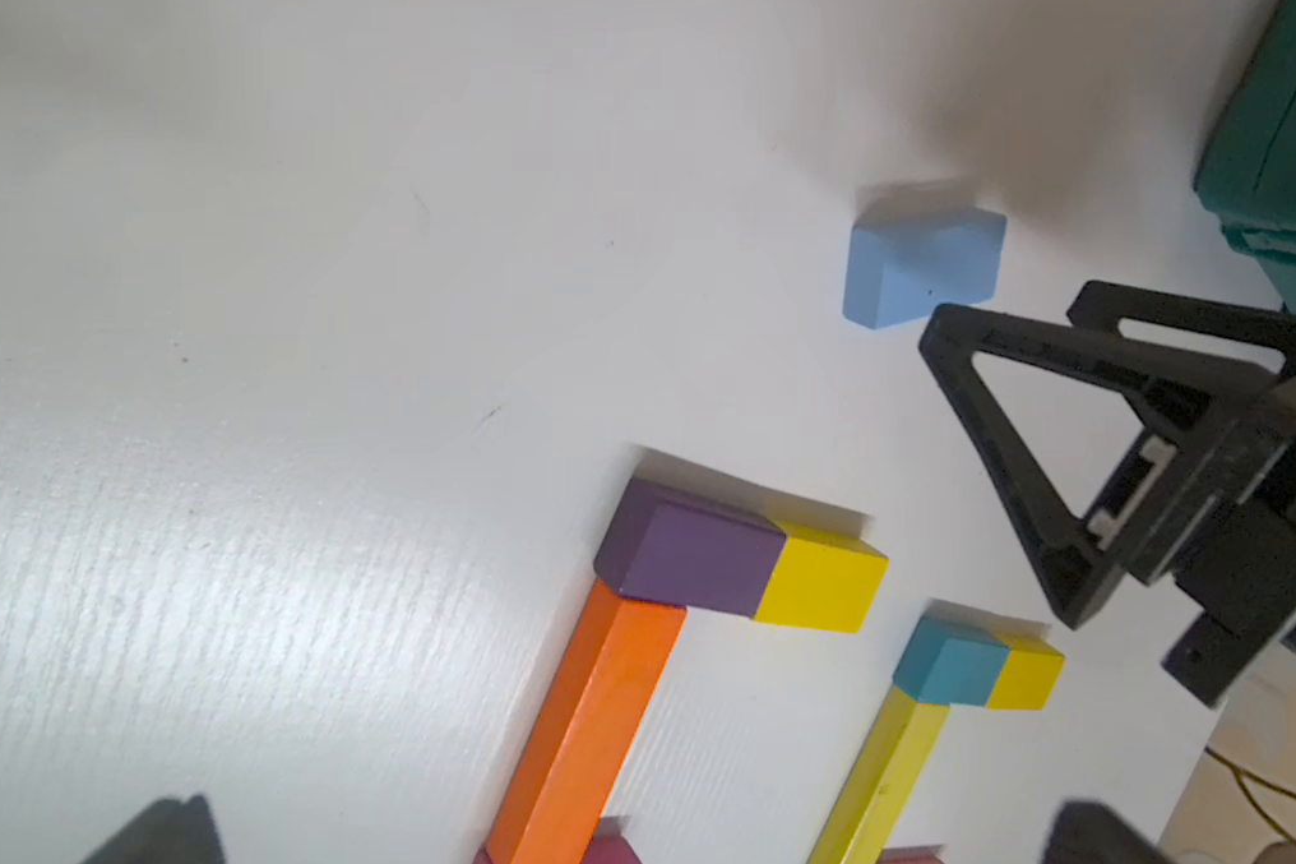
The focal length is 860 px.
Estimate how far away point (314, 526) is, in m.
0.20
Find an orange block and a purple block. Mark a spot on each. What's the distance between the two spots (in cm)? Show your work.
Orange block: pixel (612, 665), depth ≈ 25.2 cm
Purple block: pixel (689, 553), depth ≈ 25.3 cm
Difference across the image ≈ 3.8 cm
Depth difference = 25.3 − 25.2 = 0.1 cm
Distance = √(difference across the image² + depth difference²) = √(3.8² + 0.1²) = 3.8 cm
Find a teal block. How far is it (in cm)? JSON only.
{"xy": [953, 660], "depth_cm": 36.4}
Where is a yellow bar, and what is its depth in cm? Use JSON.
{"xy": [902, 734], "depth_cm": 36.2}
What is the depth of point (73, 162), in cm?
15.4
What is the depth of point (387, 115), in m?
0.18
